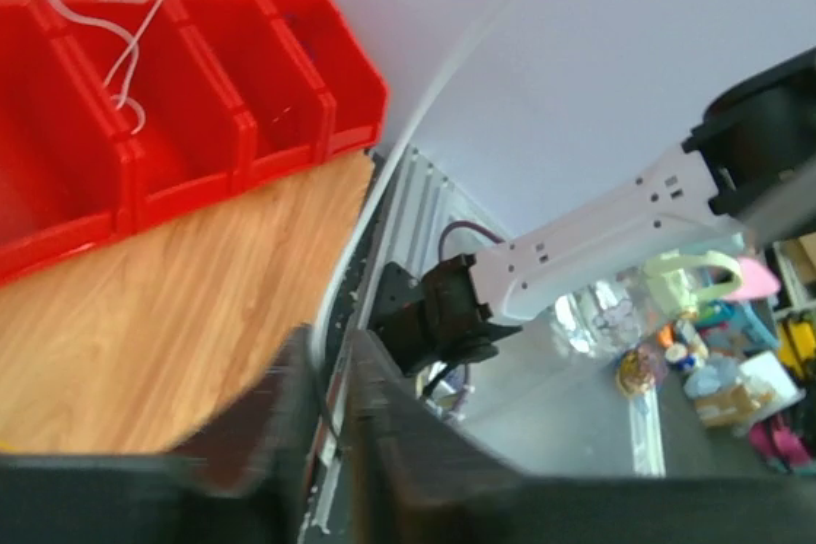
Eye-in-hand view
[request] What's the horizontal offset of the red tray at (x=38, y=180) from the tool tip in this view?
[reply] 22.2 cm left
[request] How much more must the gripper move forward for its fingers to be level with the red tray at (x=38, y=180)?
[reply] 26.5 cm
